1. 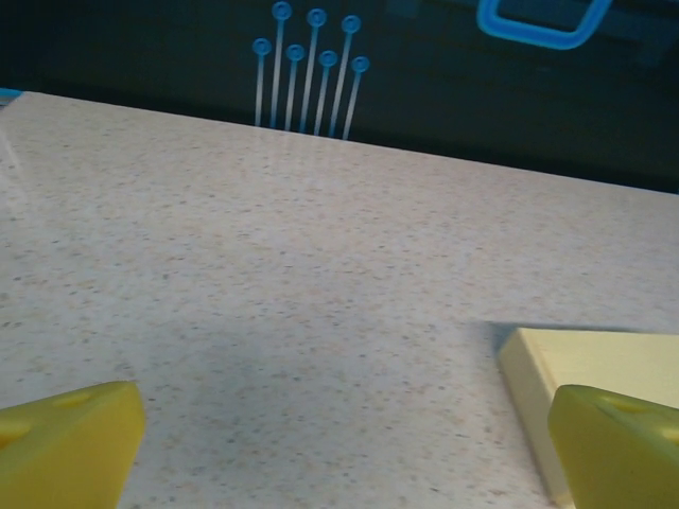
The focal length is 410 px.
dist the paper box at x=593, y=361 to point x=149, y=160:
425 mm
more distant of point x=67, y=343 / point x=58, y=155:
point x=58, y=155
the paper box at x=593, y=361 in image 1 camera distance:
284 mm
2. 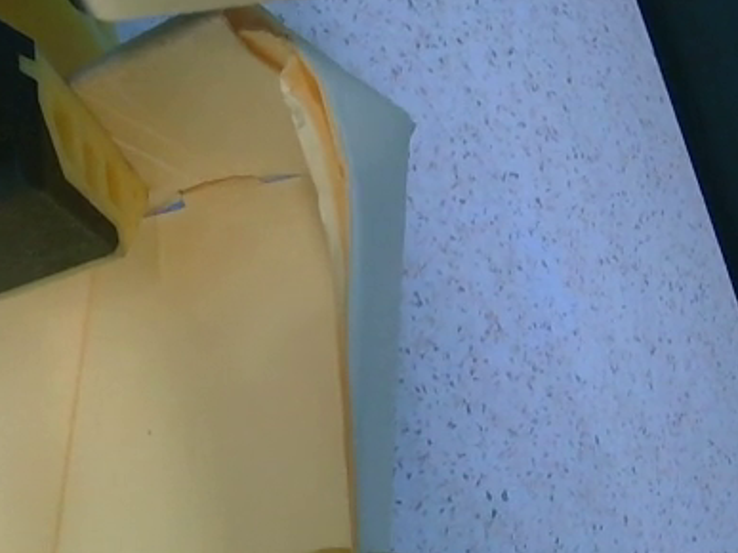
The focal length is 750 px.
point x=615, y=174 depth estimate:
395 mm
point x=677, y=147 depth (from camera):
451 mm
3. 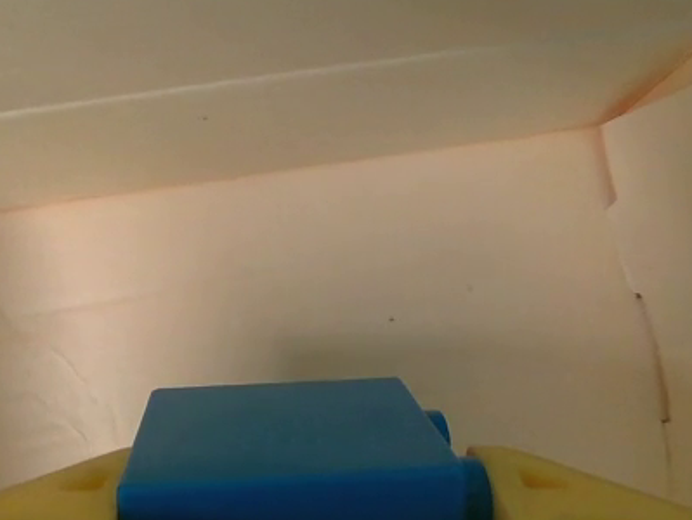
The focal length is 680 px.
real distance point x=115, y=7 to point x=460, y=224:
88 mm
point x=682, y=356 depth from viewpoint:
136 mm
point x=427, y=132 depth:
128 mm
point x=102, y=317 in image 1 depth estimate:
283 mm
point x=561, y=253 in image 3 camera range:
143 mm
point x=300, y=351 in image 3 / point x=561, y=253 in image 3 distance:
57 mm
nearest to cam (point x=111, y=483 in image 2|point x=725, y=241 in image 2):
point x=111, y=483 in image 2
